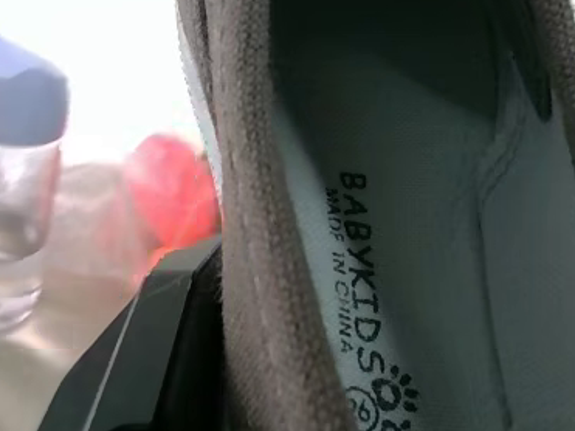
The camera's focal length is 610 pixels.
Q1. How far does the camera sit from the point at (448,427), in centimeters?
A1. 9.7 cm

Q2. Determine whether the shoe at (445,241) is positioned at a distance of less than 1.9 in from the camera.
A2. No

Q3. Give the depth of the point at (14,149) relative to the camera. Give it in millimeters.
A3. 294 mm

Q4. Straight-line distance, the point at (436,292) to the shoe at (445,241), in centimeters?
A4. 1.0 cm

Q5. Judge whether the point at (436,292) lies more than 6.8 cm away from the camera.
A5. Yes

